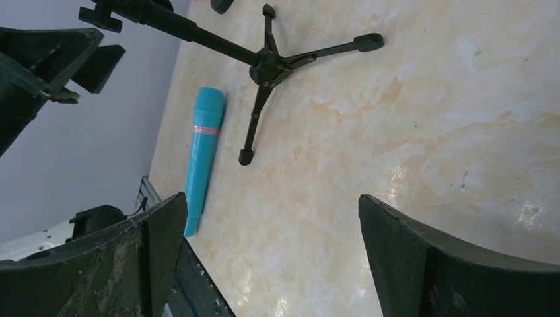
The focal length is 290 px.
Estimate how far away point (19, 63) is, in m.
0.29
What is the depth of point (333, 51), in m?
0.26
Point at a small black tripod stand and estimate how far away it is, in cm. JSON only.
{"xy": [273, 67], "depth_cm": 30.0}
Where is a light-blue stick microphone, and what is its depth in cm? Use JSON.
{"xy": [209, 105], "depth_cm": 43.0}
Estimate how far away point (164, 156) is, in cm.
68.5
